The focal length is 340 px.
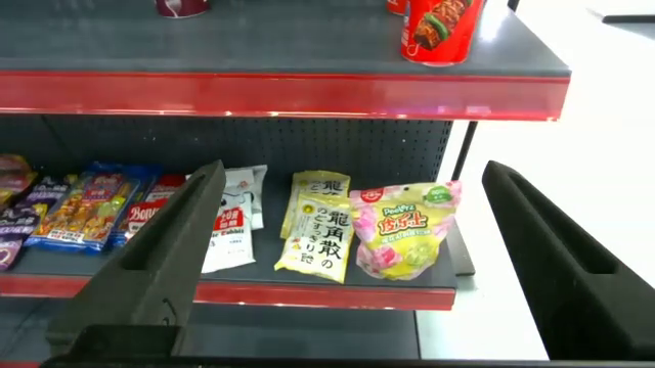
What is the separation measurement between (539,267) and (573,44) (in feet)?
9.691

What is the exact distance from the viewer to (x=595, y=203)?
149.1 centimetres

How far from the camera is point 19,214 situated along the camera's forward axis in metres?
0.734

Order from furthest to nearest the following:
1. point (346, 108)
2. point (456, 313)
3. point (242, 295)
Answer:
point (456, 313) → point (242, 295) → point (346, 108)

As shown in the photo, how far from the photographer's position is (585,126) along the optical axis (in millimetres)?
1809

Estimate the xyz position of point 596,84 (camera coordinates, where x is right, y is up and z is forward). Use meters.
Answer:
(1.619, 0.625, 2.037)

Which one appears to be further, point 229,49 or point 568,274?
point 229,49

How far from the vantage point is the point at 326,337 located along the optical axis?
941 millimetres

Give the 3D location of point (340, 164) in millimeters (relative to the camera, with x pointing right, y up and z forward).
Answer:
(28, 54, 800)

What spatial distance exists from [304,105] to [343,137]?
44.2cm

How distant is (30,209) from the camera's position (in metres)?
0.741

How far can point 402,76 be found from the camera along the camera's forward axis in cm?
30.5

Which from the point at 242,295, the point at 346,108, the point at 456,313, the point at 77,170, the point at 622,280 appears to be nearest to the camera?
the point at 622,280

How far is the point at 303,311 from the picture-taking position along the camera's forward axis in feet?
3.239

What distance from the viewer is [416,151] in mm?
771

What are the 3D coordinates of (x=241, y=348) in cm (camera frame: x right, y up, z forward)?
(-24.1, -44.5, 92.8)

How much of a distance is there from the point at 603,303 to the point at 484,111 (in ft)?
0.919

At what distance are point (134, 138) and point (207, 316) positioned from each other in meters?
0.541

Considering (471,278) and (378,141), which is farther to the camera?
(471,278)

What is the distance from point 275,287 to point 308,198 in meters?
0.202

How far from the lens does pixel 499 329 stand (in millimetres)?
1107

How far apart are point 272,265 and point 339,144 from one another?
0.995ft
